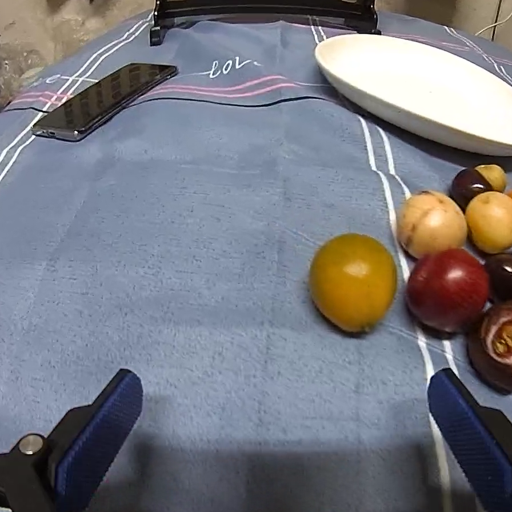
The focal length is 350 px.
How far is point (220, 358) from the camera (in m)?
0.14
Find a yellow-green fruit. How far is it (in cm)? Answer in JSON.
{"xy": [352, 282], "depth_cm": 13.5}
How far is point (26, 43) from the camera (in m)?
0.89
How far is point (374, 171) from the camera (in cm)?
23.1
